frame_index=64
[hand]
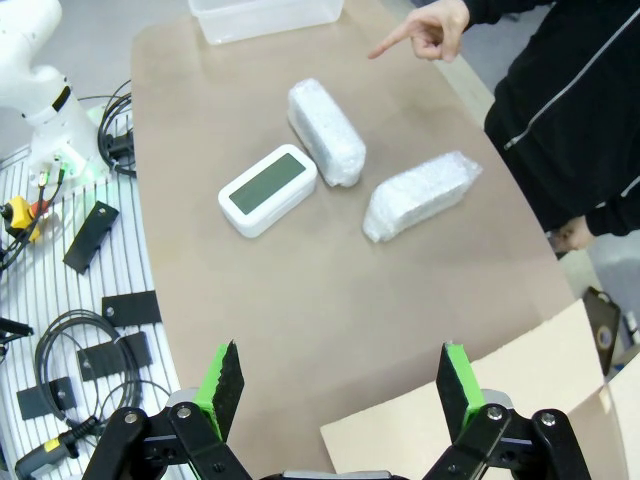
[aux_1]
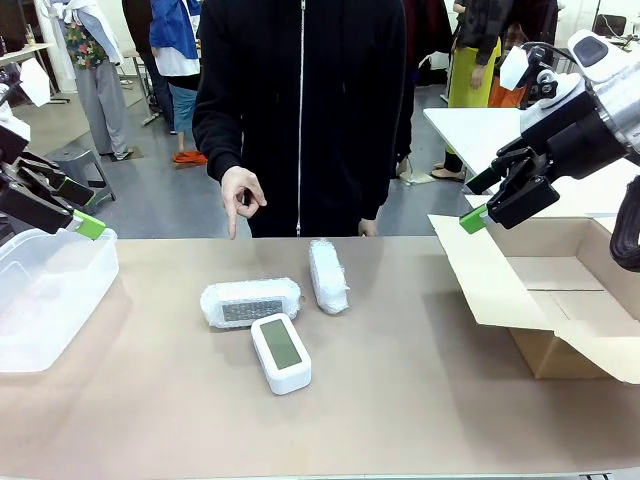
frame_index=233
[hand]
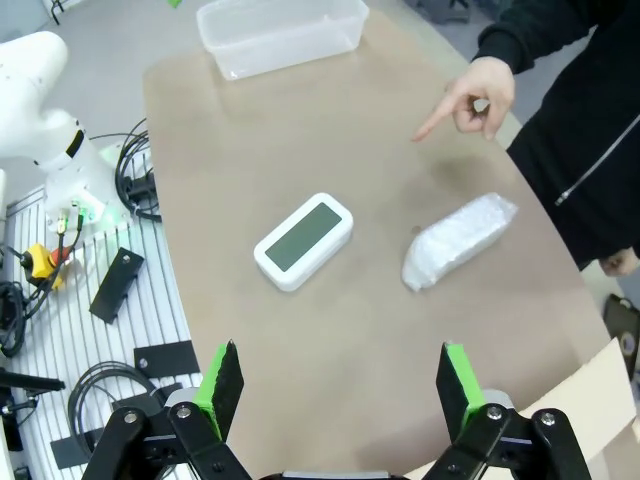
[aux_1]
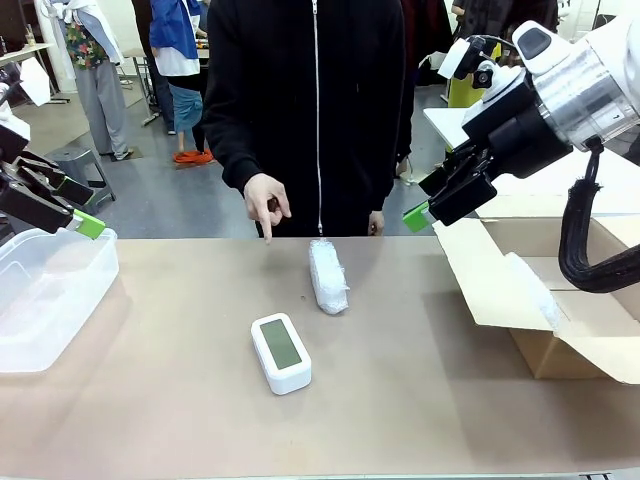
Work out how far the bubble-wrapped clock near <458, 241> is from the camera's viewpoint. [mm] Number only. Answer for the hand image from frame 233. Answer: 436
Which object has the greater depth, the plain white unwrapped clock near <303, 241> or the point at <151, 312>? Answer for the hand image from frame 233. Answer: point at <151, 312>
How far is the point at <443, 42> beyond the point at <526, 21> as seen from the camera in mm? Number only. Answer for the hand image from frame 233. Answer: 1650
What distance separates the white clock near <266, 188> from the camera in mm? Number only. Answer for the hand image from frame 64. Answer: 477
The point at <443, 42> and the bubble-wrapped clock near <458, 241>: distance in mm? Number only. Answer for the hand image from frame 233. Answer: 2184
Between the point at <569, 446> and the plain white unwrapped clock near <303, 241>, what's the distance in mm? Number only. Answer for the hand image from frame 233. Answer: 414
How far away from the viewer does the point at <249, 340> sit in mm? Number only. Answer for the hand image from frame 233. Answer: 468
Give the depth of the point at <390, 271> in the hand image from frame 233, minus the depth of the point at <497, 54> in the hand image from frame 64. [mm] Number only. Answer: -1494
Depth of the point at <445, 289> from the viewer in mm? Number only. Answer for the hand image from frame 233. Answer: 491
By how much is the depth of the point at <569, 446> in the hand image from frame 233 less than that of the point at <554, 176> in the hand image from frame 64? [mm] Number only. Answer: 498
